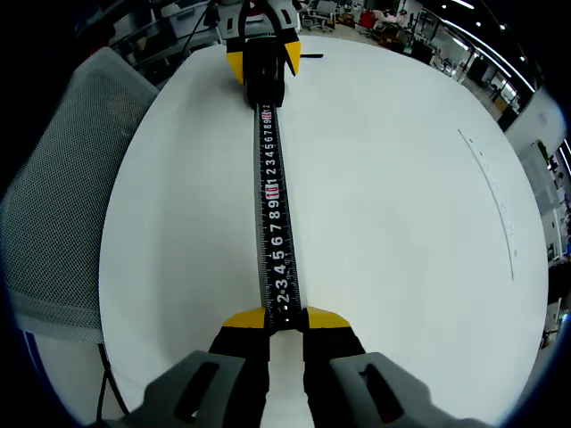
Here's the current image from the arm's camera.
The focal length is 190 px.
Query: I need to know: is the blade at pixel <270, 233> over 10 in from the camera?
Result: No.
Query: Need to know the nearer one: the surface at <206, 346> or the surface at <412, 124>.
Result: The surface at <206, 346>.
Query: Could you estimate how far the surface at <196, 304> is from the camera, in inches?
Result: Its depth is about 4.8 in.
Query: The blade at pixel <270, 233> from the surface at <412, 124>, distance, in inches?
Result: They're about 10.1 in apart.
